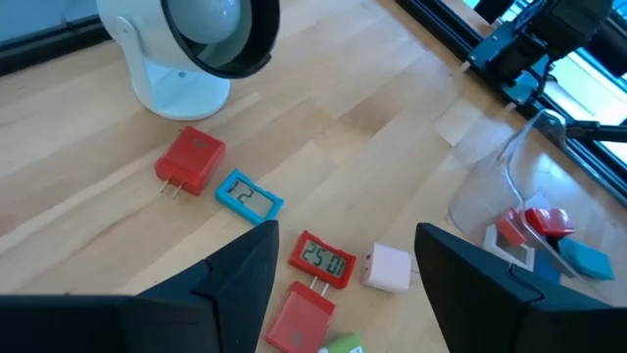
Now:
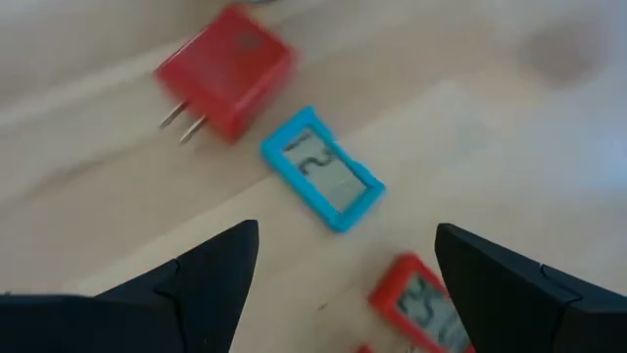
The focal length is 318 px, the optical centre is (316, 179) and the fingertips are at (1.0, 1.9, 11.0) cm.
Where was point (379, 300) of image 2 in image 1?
[292, 257]
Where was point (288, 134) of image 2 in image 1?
[228, 184]
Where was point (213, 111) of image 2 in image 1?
[187, 179]
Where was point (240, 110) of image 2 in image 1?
[202, 176]
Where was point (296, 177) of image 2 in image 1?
[237, 205]
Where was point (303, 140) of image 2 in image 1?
[236, 185]
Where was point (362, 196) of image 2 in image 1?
[272, 207]
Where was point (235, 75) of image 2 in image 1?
[196, 159]
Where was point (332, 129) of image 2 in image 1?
[250, 177]
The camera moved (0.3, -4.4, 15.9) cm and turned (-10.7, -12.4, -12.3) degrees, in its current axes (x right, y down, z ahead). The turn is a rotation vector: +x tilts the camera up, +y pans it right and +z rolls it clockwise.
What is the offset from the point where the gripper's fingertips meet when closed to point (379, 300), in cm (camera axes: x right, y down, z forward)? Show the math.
In image 1: (292, 257)
Lens distortion: small
Without the rotation = (292, 257) rotated by (10.7, 12.4, 12.3) degrees = (351, 197)
Shift in y = 197 - 300 = -103 px
Pixels from centre = 197 - 179 = 18 px
Depth = (focal length × move down - pixels from centre × move ahead) / shift = (318 × (-4.4) - 18 × 15.9) / (-103) = (-1399.2 - 286.2) / (-103) = -1685.4 / (-103) = 16.4 cm
Right of the camera = (x - centre x) × depth / focal length = (379 - 316) × 16.4 / 318 = 3.2 cm
Down from the camera = (y - centre y) × depth / focal length = (300 - 179) × 16.4 / 318 = 6.2 cm
Offset = (right, down, depth) - fingertips = (3.2, 6.2, 16.4) - (1.0, 1.9, 11.0) = (2.2, 4.3, 5.4) cm
Between the fingers? no
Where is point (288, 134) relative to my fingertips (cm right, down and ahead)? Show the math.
In image 1: (228, 184)
Lens distortion: small, but the parallax is too slight for a reliable depth
Estimated depth ≈ 16.5 cm
Right of the camera = (x - centre x) × depth / focal length = (288 - 316) × 16.5 / 318 = -1.5 cm
Down from the camera = (y - centre y) × depth / focal length = (134 - 179) × 16.5 / 318 = -2.3 cm
Offset = (right, down, depth) - fingertips = (-1.5, -2.3, 16.5) - (1.0, 1.9, 11.0) = (-2.5, -4.2, 5.5) cm
Between the fingers? no
